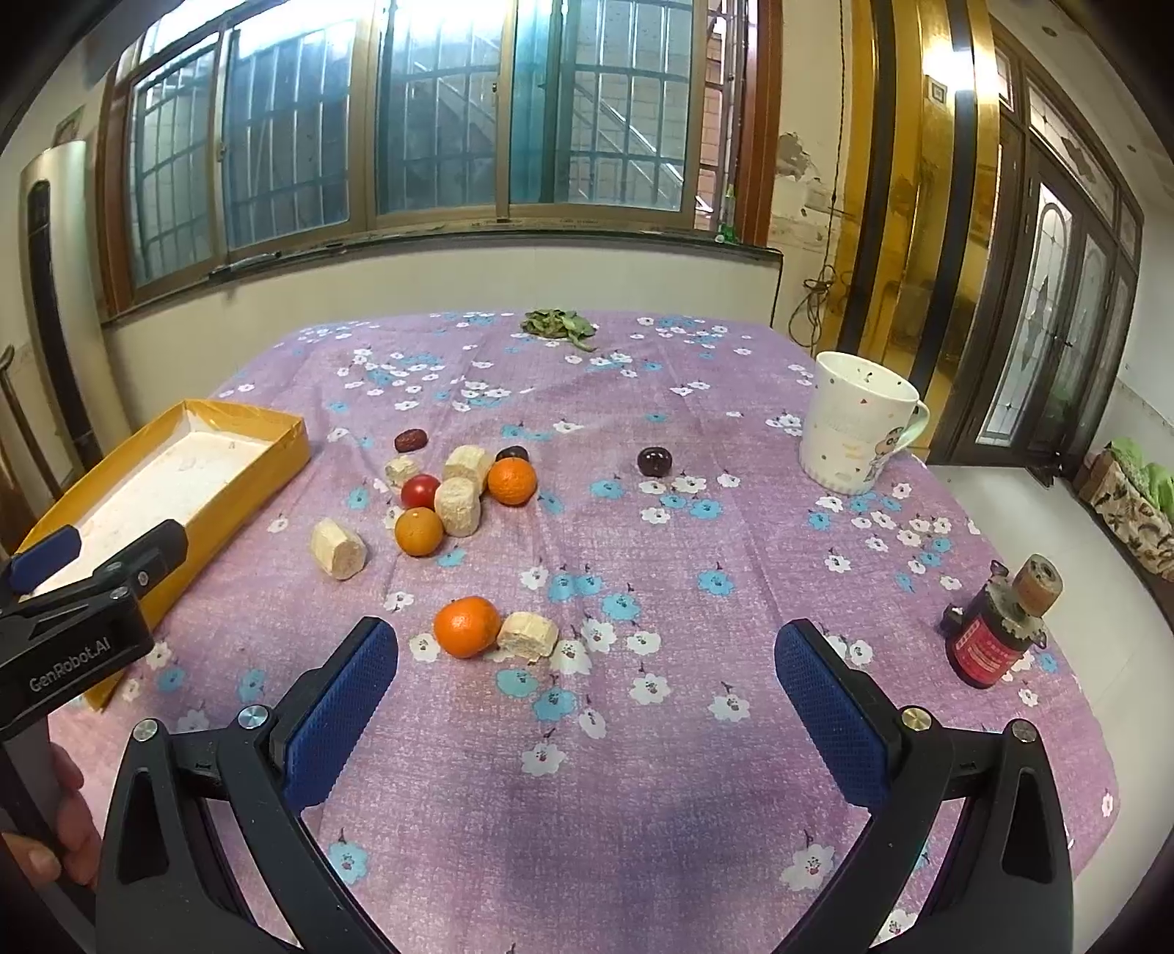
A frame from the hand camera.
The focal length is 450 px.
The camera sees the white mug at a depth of 31.5 centimeters.
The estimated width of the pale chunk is 2.9 centimeters.
